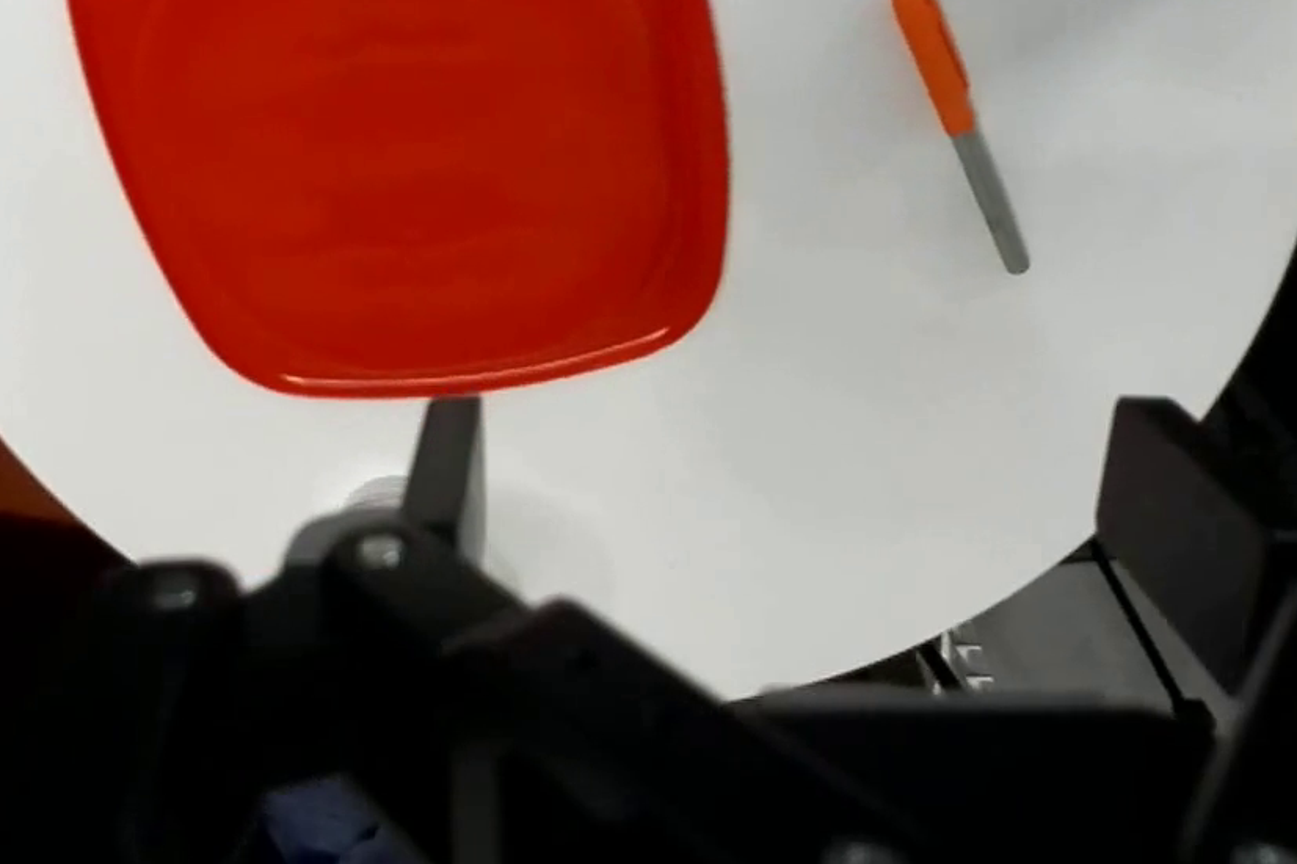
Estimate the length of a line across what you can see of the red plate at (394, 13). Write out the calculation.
True span ≈ 24.9 cm
Edge pixels: (113, 156), (714, 48)
Apparent span = √((714 − 113)² + (156 − 48)²) = 611 px
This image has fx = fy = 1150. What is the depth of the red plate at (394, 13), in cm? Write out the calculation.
Distance from the camera = focal length × true span / apparent span = 1150 × 24.9 / 611 = 46.9 cm
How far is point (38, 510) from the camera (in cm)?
159.4
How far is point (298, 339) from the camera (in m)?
0.52
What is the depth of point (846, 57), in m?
0.45
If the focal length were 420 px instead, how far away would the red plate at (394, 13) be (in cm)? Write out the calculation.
Distance from the camera = focal length × true span / apparent span = 420 × 24.9 / 611 = 17.1 cm
